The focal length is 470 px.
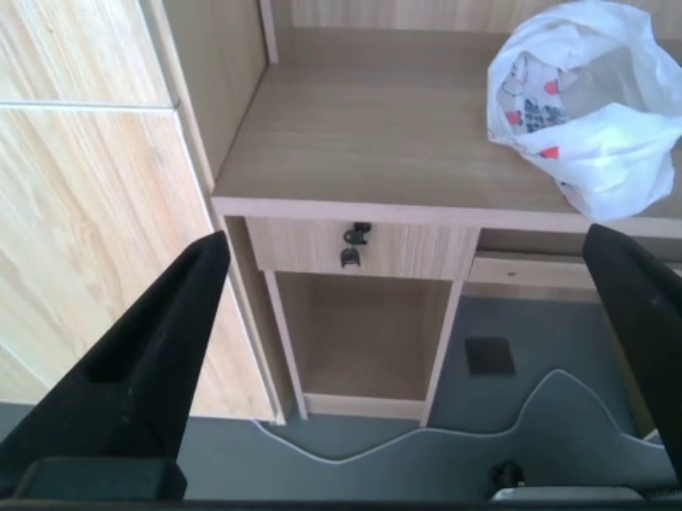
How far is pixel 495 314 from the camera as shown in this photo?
1116mm

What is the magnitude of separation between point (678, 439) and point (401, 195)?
43.9 cm

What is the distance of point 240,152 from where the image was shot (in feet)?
1.855

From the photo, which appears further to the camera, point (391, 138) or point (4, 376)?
point (4, 376)

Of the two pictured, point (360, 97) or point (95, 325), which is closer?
point (360, 97)

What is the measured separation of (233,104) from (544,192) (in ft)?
1.242

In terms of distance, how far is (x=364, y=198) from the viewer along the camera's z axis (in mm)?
511

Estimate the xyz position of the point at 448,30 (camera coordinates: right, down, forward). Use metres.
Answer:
(0.173, -0.364, 0.756)

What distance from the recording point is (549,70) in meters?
0.630

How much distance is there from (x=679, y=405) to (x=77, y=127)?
51.7 cm

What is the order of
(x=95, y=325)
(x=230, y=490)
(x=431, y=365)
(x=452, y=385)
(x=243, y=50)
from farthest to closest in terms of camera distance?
1. (x=452, y=385)
2. (x=230, y=490)
3. (x=431, y=365)
4. (x=95, y=325)
5. (x=243, y=50)

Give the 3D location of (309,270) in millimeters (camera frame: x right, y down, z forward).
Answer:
(-42, 20, 604)

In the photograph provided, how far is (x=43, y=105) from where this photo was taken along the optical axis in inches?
17.67

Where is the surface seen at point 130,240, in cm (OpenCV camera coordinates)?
(-25.4, -1.7, 57.2)

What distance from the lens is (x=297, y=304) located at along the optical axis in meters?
0.789

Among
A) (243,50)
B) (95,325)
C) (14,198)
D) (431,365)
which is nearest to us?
(14,198)

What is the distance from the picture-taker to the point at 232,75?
0.564 meters

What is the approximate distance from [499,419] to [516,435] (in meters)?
0.044

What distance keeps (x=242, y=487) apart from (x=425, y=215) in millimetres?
695

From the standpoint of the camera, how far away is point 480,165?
0.545m

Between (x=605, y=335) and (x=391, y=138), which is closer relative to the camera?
(x=391, y=138)

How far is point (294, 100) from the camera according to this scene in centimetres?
63.7

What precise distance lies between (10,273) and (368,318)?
63.1 centimetres
